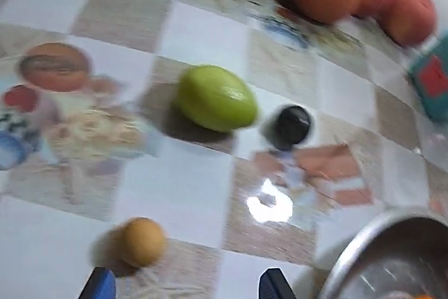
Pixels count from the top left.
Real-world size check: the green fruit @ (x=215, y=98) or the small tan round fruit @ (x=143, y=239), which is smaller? the small tan round fruit
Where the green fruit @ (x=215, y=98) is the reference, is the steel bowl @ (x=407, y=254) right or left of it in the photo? right
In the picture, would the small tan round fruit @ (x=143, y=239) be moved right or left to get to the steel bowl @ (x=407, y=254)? right
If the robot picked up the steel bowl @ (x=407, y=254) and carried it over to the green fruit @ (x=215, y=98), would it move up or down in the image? up
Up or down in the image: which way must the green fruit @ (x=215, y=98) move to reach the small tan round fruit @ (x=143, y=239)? down
